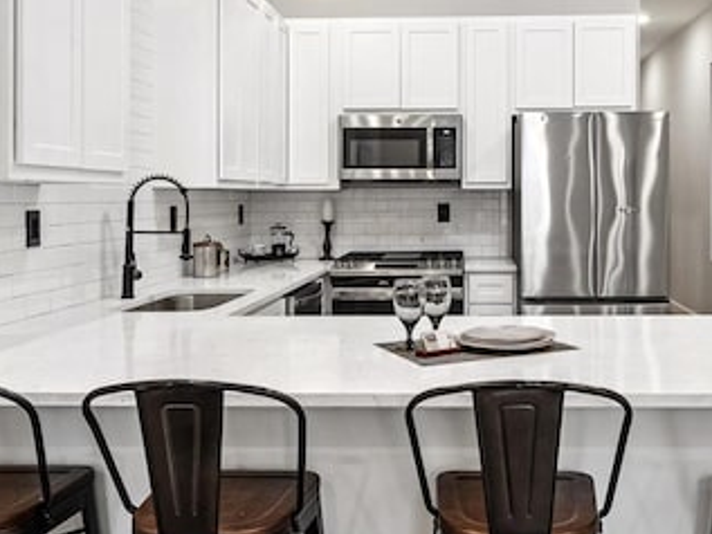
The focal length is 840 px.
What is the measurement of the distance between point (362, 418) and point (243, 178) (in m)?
2.25

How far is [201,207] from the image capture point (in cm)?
456

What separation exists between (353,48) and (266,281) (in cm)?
166

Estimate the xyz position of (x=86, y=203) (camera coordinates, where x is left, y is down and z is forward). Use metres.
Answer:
(1.01, -0.25, 3.30)

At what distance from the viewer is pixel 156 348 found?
2269mm

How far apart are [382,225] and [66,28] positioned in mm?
3114

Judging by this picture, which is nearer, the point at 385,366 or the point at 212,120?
the point at 385,366

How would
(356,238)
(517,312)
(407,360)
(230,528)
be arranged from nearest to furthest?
(230,528)
(407,360)
(517,312)
(356,238)

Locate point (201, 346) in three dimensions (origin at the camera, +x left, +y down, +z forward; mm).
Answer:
(397, 204, 2277)

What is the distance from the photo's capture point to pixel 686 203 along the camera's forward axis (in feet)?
28.0

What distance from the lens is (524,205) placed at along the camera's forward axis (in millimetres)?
4429

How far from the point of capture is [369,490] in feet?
6.79

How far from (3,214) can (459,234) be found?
3.09 metres

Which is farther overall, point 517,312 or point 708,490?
point 517,312

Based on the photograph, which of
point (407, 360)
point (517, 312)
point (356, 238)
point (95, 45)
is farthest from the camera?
point (356, 238)

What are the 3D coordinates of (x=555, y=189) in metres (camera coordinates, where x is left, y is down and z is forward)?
(-1.07, -0.41, 4.40)

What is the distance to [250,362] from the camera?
2047 millimetres

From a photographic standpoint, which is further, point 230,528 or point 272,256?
point 272,256

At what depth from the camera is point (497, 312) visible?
4.62 metres

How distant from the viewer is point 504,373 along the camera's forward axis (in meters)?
1.87

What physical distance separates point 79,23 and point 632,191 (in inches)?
115

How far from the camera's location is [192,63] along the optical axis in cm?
373

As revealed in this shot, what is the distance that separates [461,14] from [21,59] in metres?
3.52
